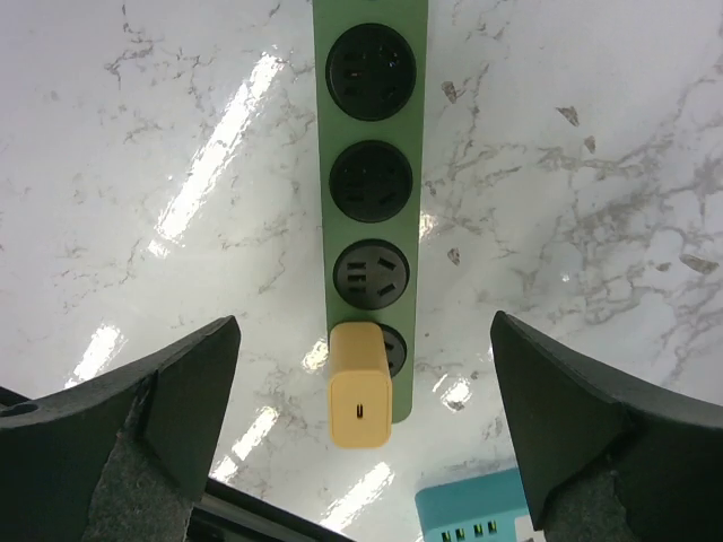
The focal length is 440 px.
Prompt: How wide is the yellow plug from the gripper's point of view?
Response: 1.0 inches

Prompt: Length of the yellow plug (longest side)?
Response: 2.2 inches

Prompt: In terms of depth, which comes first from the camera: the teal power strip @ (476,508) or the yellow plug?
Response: the yellow plug

